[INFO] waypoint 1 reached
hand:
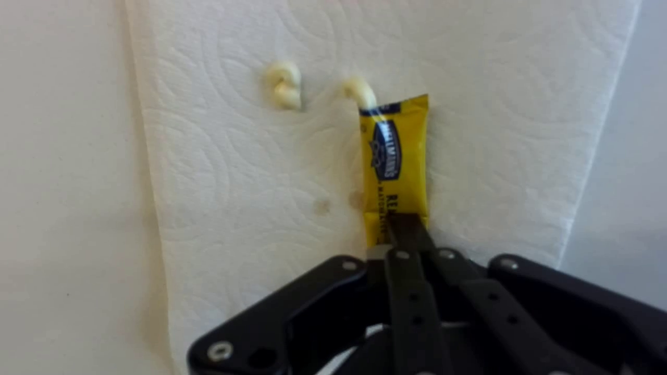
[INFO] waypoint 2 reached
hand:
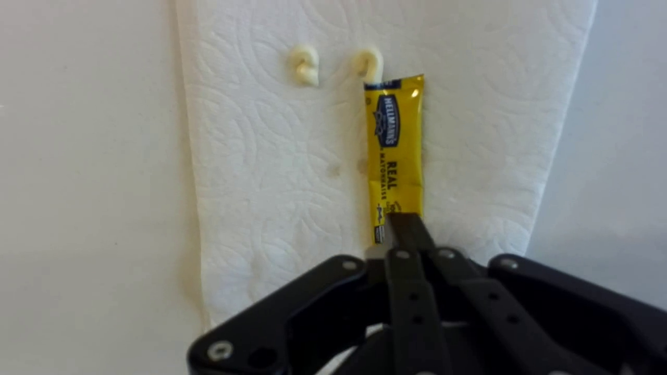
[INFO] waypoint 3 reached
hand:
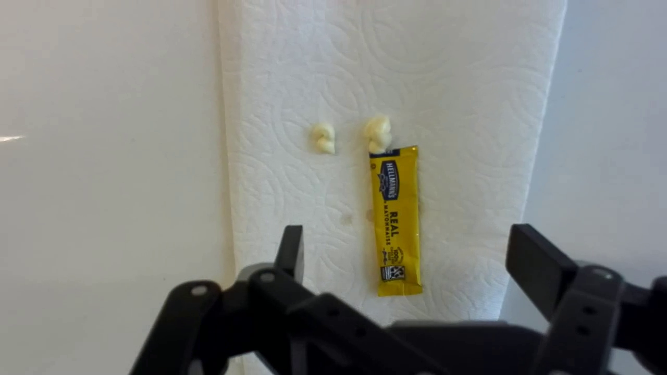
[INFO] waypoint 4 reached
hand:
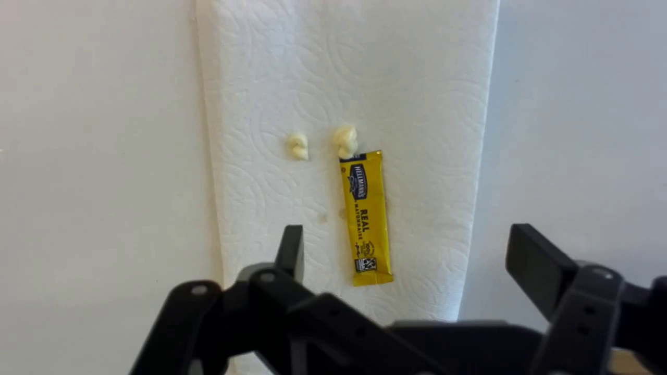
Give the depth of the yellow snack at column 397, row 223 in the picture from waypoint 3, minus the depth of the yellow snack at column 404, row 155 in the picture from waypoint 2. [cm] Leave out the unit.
5.0

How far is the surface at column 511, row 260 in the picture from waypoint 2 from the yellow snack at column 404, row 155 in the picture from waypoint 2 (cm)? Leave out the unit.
8.4

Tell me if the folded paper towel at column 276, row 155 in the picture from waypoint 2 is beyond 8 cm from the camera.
yes

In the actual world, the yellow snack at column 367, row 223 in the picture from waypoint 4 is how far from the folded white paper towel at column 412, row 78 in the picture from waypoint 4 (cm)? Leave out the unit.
10.2

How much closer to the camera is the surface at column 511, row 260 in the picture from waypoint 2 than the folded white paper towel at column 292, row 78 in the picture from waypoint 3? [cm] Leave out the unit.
9.8

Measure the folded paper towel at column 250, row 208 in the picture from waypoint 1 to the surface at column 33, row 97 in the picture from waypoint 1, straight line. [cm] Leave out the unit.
10.0

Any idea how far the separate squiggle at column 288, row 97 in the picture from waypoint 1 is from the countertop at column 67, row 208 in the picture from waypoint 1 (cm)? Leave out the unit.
11.7

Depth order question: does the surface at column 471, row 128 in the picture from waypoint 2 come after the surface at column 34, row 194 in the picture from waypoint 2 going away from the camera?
no

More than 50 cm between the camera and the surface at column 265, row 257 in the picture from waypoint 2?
no

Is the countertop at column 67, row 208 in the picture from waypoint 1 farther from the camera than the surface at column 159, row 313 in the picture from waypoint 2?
no

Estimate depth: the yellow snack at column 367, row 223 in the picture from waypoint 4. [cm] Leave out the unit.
27.1

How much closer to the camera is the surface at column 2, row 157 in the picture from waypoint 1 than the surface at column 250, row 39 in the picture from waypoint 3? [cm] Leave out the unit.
4.3

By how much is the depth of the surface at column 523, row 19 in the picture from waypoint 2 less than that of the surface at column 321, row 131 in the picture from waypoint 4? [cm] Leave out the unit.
9.6

